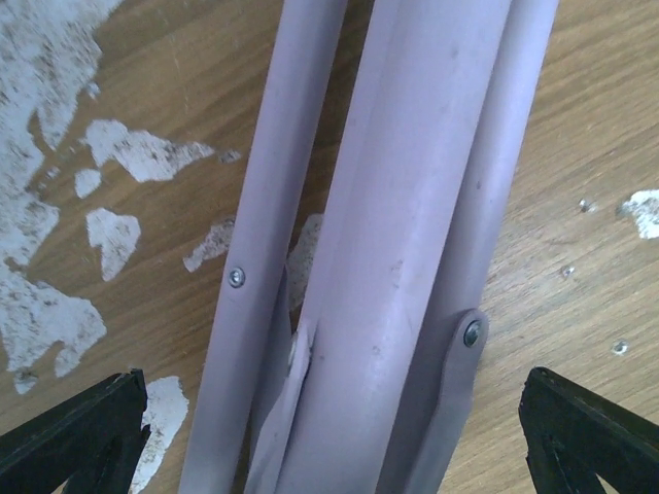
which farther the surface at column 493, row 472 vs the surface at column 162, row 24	The surface at column 493, row 472.
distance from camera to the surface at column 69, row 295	4.1 inches.
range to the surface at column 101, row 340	4.2 inches.
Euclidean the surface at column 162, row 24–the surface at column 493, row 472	5.9 inches.
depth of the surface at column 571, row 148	4.1 inches.
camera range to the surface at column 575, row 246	4.3 inches.
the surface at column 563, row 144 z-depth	4.1 inches.
